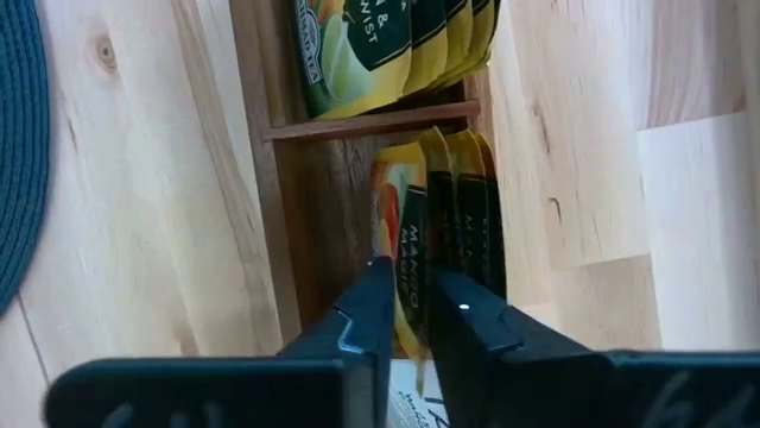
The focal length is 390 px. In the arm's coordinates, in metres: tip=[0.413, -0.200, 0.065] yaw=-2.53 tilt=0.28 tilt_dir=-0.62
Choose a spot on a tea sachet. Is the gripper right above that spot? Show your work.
Tea sachet: pixel (410, 244)
Going straight down, the gripper lands at: (415, 277)
Error right in the picture ≈ -0.001 m
Error up in the picture ≈ 0.011 m
Picture right, in the arm's axes = (cos(yaw), sin(yaw)) = (cos(-2.53), sin(-2.53)) = (-0.819, -0.574)
Picture up, in the arm's axes = (-sin(yaw), cos(yaw)) = (0.574, -0.819)
Move = error right * picture right + error up * picture up = -0.001 * (-0.819, -0.574) + 0.011 * (0.574, -0.819) = (0.007, -0.008) m
Goal = tip + move = (0.413, -0.200) + (0.007, -0.008) = (0.420, -0.208) m
Length of the move = sqrt(0.007^2 + (-0.008)^2) = 0.011 m
Lined up (within 0.02 m)? 0.011 < 0.02, so yes
